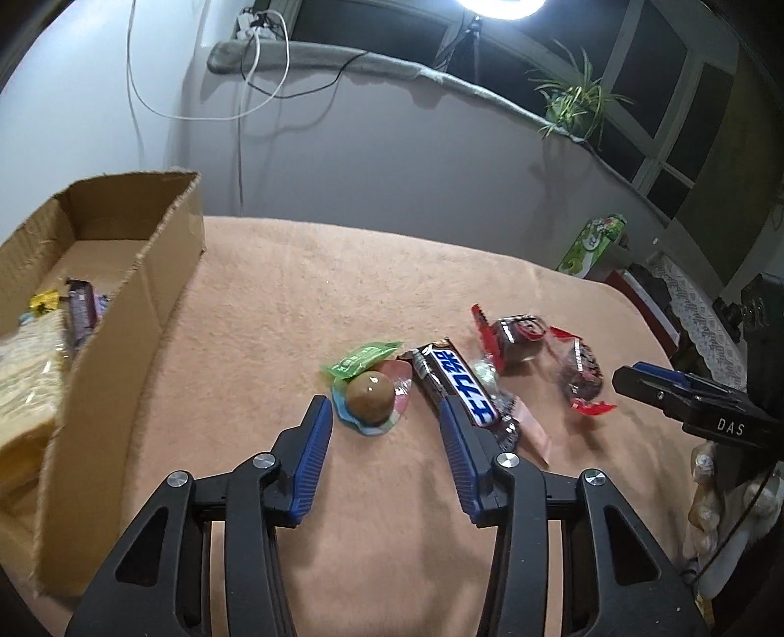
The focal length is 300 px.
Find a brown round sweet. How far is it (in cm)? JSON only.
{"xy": [371, 392], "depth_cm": 14.9}
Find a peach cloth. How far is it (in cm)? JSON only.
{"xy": [387, 556], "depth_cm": 10.7}
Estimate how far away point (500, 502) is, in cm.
6.2
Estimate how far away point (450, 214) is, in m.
0.70
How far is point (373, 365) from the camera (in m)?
0.17
